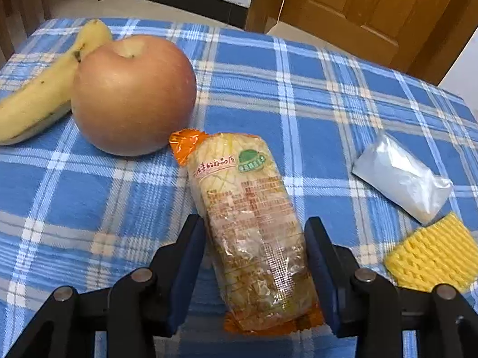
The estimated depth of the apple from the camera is 12cm.
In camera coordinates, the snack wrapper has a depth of 11cm.
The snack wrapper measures 4cm across.
